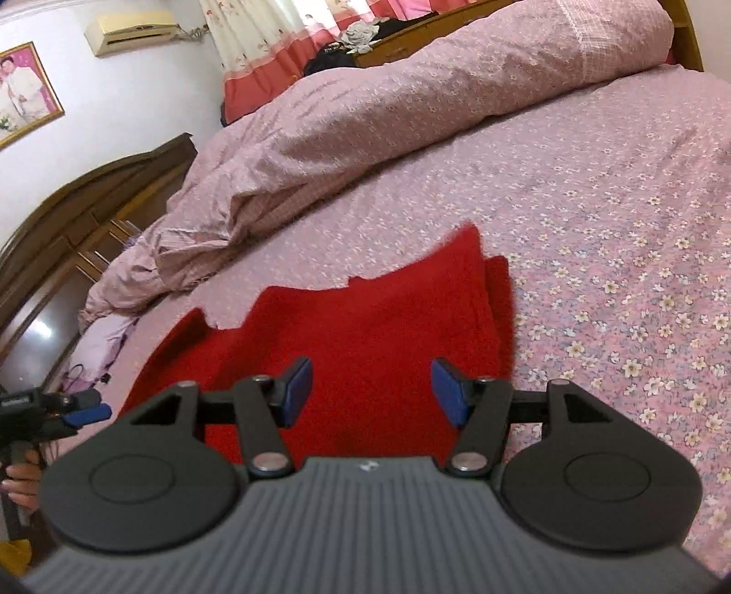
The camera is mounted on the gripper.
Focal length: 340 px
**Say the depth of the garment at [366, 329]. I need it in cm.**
Roughly 23.8 cm from the viewpoint.

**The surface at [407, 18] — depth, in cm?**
The surface at [407, 18] sits about 191.3 cm away.

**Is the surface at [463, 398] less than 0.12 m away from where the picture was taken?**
yes

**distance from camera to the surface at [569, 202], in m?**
The camera is 0.279 m from the surface at [569, 202].

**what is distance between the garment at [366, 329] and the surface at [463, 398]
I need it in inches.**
Roughly 6.0 in in a straight line.

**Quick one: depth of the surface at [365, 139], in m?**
Maybe 0.569 m.

